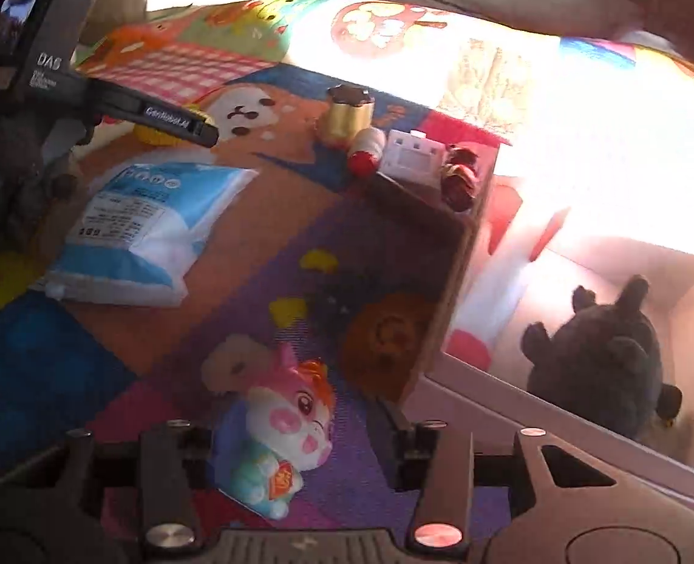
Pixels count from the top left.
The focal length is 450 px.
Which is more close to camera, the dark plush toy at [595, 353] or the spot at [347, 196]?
dark plush toy at [595, 353]
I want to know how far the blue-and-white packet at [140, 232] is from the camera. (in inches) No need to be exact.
8
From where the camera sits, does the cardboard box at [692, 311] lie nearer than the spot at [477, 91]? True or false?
true
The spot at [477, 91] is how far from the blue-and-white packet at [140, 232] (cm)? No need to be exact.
37
